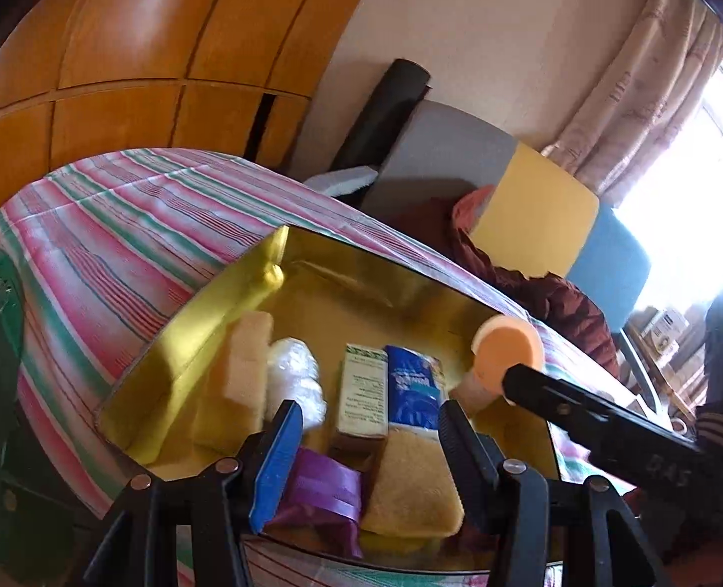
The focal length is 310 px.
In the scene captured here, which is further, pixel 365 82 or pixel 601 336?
pixel 365 82

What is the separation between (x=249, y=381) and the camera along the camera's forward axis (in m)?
0.13

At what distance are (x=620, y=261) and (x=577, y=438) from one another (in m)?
1.19

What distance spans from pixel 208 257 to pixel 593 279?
1159 millimetres

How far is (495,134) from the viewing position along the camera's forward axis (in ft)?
2.92

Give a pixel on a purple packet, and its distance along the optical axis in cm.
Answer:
[322,489], 12.3 cm

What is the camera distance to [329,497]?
4.71 inches

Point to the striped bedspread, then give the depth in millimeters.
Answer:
[127,235], 268 millimeters

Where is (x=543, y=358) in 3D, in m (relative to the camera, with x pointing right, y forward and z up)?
(0.144, 0.208, -0.049)

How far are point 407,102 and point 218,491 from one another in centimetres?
123.1

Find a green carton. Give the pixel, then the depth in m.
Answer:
[364, 390], 0.186 m

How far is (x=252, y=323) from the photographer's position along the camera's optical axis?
15.0cm

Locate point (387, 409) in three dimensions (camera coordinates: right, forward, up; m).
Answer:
(0.016, 0.181, -0.072)

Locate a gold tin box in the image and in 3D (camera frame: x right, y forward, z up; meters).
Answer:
[187, 345], at (-0.118, 0.181, -0.032)

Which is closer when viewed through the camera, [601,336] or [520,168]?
[601,336]

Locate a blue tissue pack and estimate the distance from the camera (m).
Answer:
[414,390], 0.202 m

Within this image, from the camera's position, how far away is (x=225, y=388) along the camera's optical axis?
0.12 m

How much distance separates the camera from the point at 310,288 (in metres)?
0.31

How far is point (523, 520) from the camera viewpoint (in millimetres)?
47

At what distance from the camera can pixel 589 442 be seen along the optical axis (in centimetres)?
7.2

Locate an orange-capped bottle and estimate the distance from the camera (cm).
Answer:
(506, 357), 21.8 cm

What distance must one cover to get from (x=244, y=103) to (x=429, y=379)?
1.05 m

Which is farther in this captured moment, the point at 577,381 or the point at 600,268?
the point at 600,268
